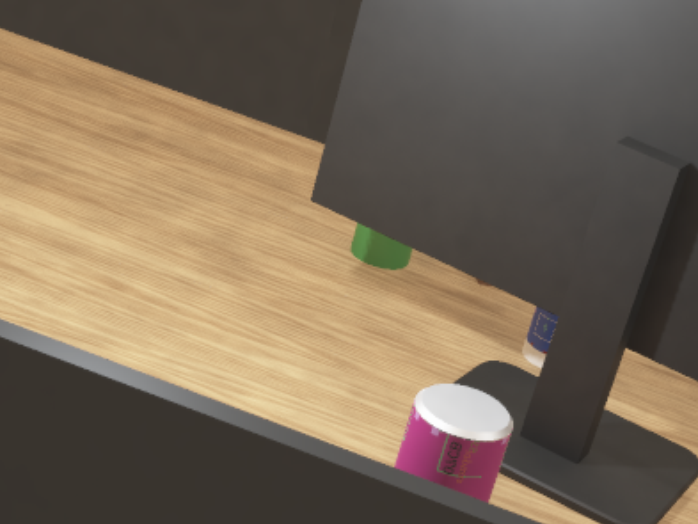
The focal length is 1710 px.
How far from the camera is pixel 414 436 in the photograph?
1.223 m

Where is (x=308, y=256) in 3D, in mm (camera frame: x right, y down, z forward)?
(-39, -5, 1670)

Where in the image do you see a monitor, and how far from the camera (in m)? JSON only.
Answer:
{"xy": [686, 162], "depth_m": 1.315}

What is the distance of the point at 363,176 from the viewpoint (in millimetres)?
1469

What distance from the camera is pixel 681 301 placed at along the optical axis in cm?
135.1

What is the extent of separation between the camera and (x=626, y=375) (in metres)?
1.602

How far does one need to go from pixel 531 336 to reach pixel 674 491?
233 mm

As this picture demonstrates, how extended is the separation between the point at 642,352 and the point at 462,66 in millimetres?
275

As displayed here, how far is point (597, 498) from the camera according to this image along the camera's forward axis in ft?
4.472

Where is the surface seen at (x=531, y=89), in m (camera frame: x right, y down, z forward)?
(0.146, -0.138, 1.370)

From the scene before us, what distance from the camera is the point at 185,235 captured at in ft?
5.399

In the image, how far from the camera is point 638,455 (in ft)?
4.738

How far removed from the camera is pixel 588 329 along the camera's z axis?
1369 mm

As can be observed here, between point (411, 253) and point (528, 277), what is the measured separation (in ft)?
0.990
